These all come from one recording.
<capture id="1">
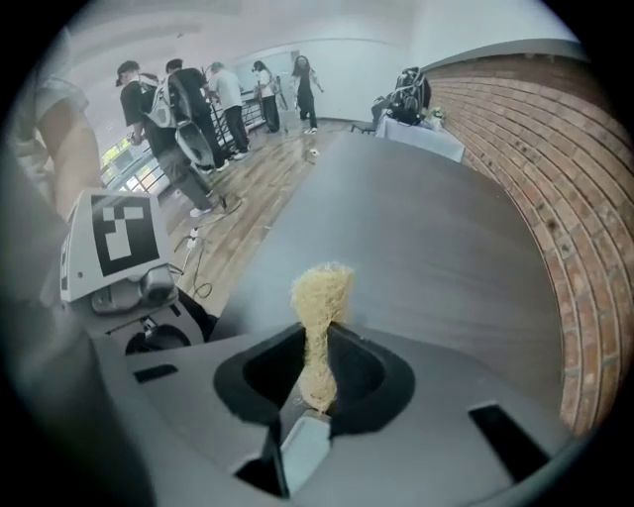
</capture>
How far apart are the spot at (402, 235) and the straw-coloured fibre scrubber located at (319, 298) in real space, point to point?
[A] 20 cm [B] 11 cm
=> A
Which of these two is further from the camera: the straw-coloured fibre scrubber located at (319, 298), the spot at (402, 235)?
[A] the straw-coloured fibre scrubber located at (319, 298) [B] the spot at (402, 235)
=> B
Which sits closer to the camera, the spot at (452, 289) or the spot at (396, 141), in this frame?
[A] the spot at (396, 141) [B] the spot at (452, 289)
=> B
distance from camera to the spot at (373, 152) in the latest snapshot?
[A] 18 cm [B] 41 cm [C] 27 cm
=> B
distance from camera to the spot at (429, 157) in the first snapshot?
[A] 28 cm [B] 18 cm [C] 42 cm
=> C
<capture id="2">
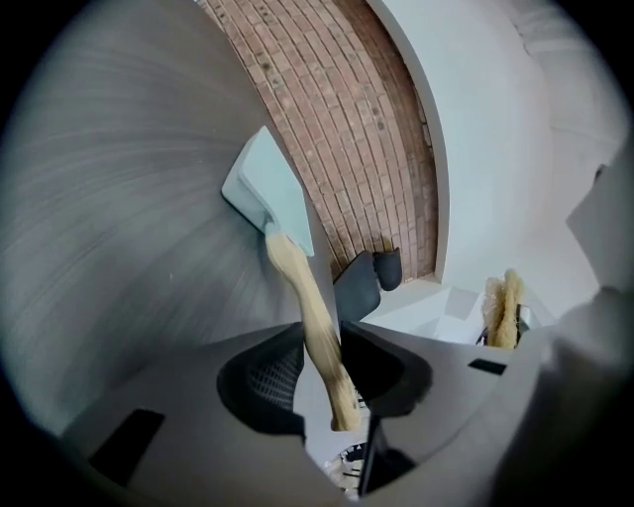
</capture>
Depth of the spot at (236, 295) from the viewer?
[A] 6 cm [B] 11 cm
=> B
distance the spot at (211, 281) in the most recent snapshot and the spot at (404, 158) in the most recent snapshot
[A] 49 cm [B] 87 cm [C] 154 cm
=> B
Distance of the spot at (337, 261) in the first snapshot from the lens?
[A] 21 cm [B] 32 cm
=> A
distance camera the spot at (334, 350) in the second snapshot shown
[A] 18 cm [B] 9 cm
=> B
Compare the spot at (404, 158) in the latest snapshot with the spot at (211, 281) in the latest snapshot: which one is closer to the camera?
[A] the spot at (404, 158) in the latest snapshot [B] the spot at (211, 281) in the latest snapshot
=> B
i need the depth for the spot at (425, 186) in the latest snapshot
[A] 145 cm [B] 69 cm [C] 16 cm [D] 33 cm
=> B
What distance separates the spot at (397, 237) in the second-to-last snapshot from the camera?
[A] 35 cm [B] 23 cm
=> B
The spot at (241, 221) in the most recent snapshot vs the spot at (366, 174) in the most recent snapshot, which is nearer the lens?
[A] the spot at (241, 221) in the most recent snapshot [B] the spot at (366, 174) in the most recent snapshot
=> A
